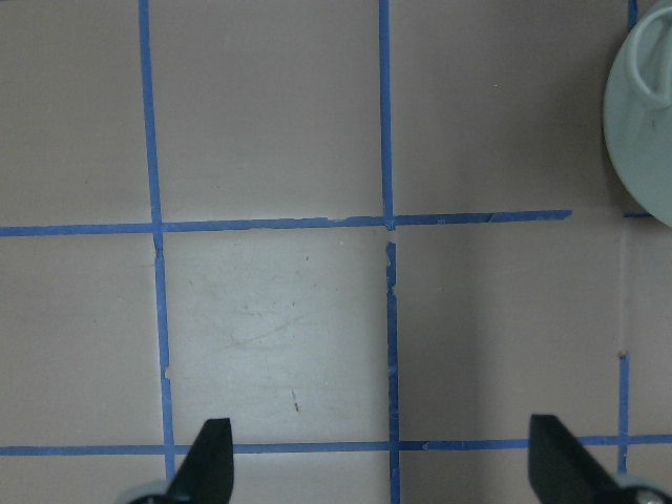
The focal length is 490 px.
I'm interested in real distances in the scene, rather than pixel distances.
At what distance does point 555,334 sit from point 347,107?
30.9 cm

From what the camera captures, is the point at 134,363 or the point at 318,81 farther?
the point at 134,363

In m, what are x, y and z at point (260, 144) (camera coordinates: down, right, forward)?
(-0.104, -0.082, 0.482)

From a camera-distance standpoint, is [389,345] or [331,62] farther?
[389,345]

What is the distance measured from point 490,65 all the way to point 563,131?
0.312ft

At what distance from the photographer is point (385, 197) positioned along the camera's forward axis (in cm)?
48.6

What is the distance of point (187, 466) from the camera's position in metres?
0.127

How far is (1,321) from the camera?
50.6 cm

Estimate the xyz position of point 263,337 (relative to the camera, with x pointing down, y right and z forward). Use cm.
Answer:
(8.9, -8.3, 50.2)

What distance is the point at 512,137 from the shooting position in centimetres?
47.7

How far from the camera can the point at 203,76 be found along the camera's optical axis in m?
0.475

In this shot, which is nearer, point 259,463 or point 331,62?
point 331,62

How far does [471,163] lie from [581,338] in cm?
21.0

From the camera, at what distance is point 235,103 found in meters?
0.477

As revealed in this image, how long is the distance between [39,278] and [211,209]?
0.193 metres

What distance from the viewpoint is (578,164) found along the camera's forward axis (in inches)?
18.87

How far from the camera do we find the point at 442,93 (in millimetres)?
473

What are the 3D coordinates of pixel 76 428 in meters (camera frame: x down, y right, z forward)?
(0.189, -0.284, 0.518)

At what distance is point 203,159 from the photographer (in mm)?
485

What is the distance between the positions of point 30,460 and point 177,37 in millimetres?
464

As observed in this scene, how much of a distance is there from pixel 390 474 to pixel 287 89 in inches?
15.93
